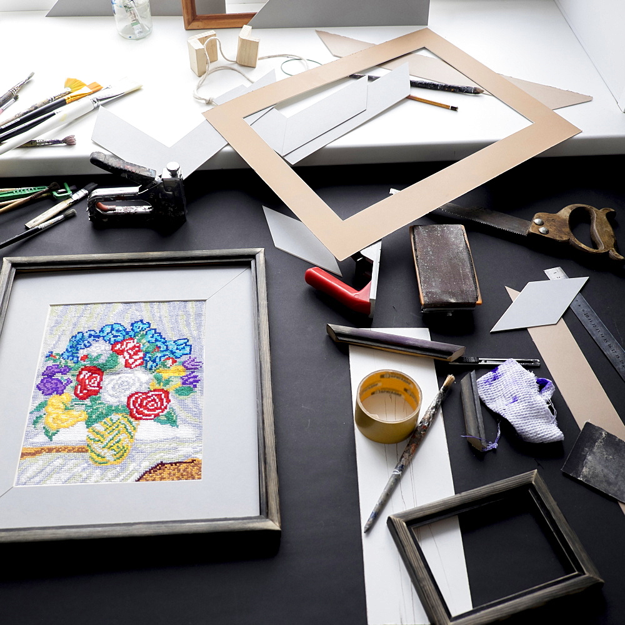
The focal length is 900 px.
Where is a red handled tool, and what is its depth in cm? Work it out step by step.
Position in the image: (360, 279)
Edges: (319, 290), (377, 274)
Size in pixels = sqrt((377 - 319)^2 + (290 - 274)^2) = 60 px
Actual size ≈ 8.6 cm
Depth = focal length * actual size / size in pixels = 900 * 8.6 / 60 = 129.0 cm
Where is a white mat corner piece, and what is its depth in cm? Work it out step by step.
Position in the image: (539, 304)
Edges: (490, 330), (587, 279)
Size in pixels = sqrt((587 - 490)^2 + (330 - 279)^2) = 110 px
Actual size ≈ 15.6 cm
Depth = focal length * actual size / size in pixels = 900 * 15.6 / 110 = 127.6 cm
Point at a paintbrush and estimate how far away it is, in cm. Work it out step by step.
Position in the image: (409, 450)
Edges: (364, 532), (450, 375)
Size in pixels = sqrt((450 - 364)^2 + (532 - 375)^2) = 179 px
Actual size ≈ 23.0 cm
Depth = focal length * actual size / size in pixels = 900 * 23.0 / 179 = 115.6 cm
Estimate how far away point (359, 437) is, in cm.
117.0
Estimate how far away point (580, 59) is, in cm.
158.5
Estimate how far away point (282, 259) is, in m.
1.334
